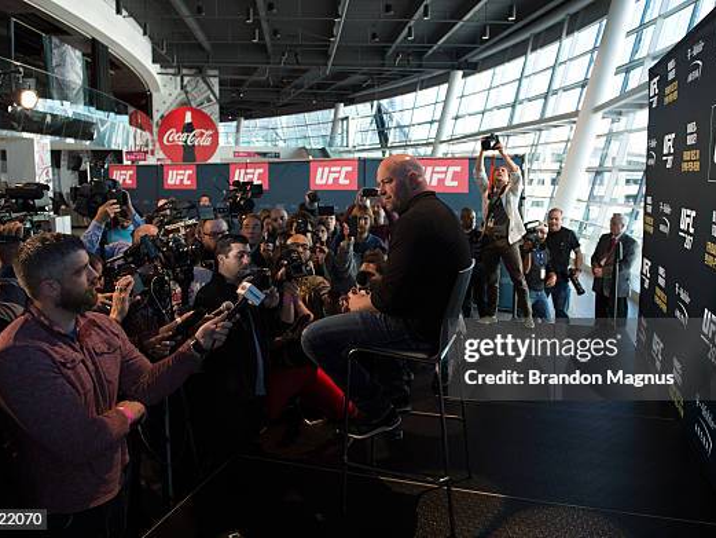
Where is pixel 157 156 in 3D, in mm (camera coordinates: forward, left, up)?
(19622, 6612, 3718)

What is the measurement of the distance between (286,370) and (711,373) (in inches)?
90.1

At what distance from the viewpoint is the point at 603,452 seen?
3.30 meters

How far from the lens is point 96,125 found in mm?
14086

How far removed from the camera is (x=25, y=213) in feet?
13.0

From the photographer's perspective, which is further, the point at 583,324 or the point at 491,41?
the point at 491,41

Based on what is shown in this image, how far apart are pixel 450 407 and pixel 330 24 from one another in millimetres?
14016

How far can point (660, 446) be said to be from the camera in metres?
3.39

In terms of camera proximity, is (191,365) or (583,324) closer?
(191,365)

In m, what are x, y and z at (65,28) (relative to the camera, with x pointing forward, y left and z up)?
(13.85, 6.79, 5.58)

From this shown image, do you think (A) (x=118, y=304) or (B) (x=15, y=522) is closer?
(B) (x=15, y=522)

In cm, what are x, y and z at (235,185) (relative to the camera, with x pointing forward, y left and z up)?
(610, 126, 86)

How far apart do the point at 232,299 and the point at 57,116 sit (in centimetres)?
1091

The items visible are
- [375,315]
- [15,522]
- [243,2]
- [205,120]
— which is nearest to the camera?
[15,522]

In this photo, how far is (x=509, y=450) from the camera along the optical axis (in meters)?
3.33

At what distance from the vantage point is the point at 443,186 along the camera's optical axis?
7966 millimetres

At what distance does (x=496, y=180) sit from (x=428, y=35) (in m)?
12.1

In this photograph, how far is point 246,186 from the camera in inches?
242

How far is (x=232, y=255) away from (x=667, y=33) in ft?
29.2

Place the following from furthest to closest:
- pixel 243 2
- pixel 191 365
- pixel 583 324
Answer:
pixel 243 2
pixel 583 324
pixel 191 365

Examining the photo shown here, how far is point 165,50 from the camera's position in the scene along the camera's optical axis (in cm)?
1738

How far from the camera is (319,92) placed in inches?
1058

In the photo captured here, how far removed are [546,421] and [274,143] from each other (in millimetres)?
35522
